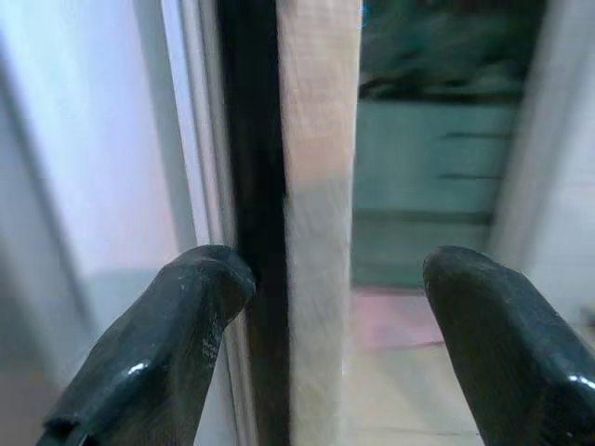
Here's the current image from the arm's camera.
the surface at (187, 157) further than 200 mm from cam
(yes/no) no
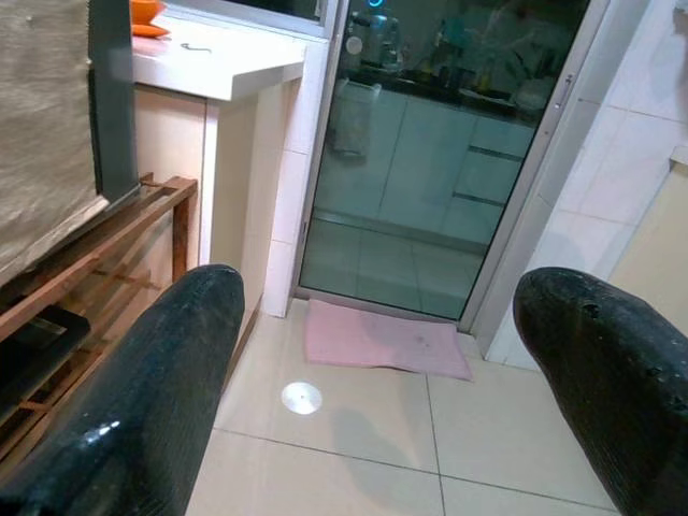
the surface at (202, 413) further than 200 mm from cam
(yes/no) no
